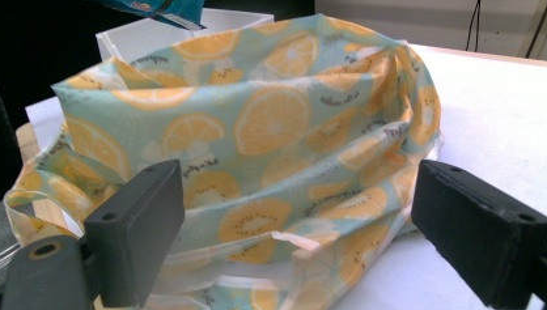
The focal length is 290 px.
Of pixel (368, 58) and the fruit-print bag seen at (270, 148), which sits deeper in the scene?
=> Pixel (368, 58).
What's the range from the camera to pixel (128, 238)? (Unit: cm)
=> 6.5 cm.
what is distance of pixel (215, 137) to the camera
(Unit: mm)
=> 160 mm.
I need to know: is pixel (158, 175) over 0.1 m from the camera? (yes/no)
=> No.
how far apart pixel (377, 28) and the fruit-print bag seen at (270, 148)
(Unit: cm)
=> 163.5 cm.
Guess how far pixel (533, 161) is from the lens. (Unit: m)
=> 0.237 m.
